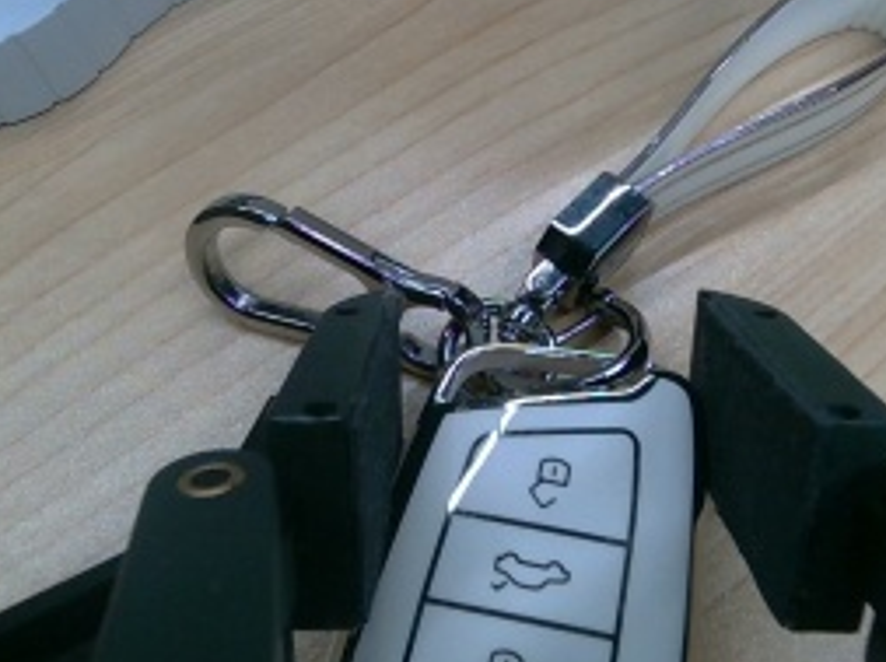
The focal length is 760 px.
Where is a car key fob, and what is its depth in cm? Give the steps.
Pixel: (527, 625)
Edge pixels: (393, 551), (688, 551)
Apparent size = 688 − 393 = 295 px
True size ≈ 3.1 cm
Distance from the camera = focal length × true size / apparent size = 760 × 3.1 / 295 = 8.0 cm
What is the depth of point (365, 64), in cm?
14.3
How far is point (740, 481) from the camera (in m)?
0.082
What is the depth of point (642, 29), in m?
0.147
